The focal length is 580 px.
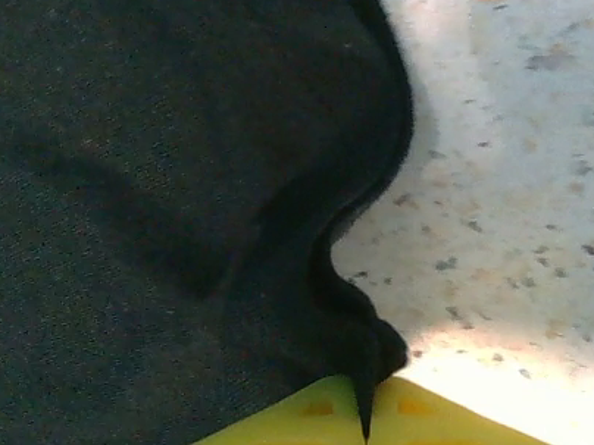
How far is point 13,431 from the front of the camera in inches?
6.12

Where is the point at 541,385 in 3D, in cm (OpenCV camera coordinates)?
(4.4, 2.9, 10.0)

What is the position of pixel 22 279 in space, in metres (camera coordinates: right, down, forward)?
(-0.064, 0.013, 0.142)

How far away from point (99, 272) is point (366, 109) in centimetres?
7.1

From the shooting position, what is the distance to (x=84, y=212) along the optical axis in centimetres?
13.0

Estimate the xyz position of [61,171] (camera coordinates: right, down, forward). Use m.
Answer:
(-0.051, -0.011, 0.130)

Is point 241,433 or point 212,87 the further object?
point 212,87

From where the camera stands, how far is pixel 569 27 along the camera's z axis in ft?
0.27

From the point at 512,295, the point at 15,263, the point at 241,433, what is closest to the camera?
the point at 241,433

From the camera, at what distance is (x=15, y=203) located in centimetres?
13.7

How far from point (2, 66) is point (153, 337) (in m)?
0.07

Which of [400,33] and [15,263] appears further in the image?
[15,263]

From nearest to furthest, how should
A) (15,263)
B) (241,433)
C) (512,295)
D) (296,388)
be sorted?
(241,433), (512,295), (296,388), (15,263)

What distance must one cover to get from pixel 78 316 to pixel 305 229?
61 millimetres

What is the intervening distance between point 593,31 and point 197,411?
0.358 feet

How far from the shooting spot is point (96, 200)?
128 mm

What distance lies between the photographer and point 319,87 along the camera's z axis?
0.333 feet

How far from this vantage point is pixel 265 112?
0.351 feet

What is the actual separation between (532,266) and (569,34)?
0.126ft

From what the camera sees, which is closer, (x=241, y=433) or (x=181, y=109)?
(x=241, y=433)

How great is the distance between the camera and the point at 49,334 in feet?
0.47

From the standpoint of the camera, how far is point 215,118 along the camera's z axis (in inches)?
4.39
